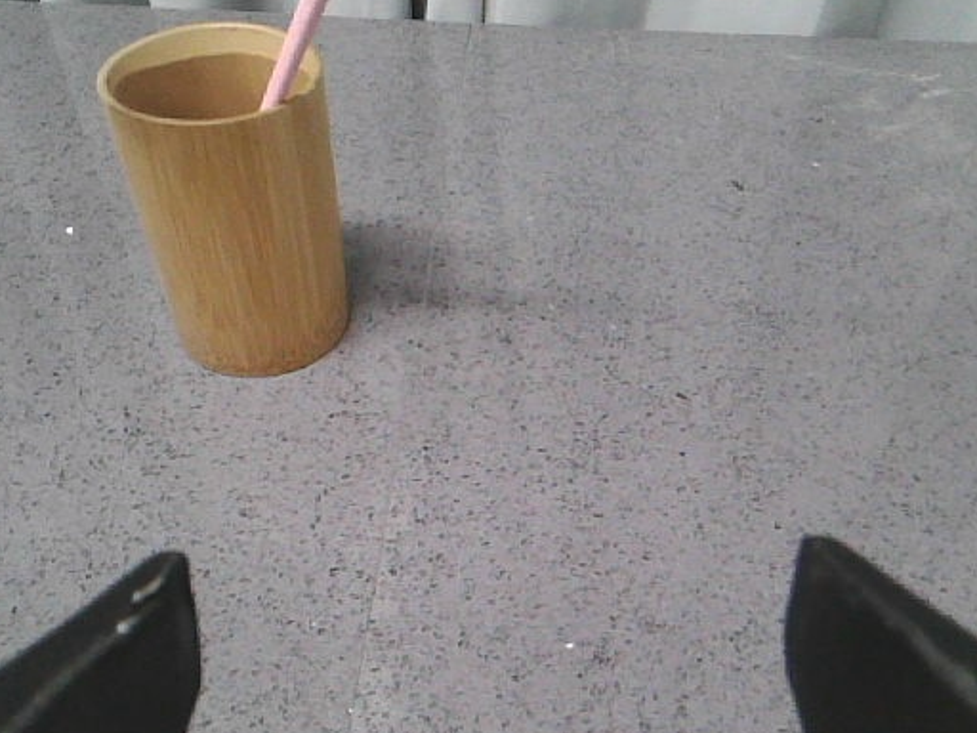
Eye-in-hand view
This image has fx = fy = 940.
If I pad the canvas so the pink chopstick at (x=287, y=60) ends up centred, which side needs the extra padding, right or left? Left
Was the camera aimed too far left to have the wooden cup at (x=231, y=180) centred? No
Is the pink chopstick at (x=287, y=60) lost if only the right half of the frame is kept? Yes
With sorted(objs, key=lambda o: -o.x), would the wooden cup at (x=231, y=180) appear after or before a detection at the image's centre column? After
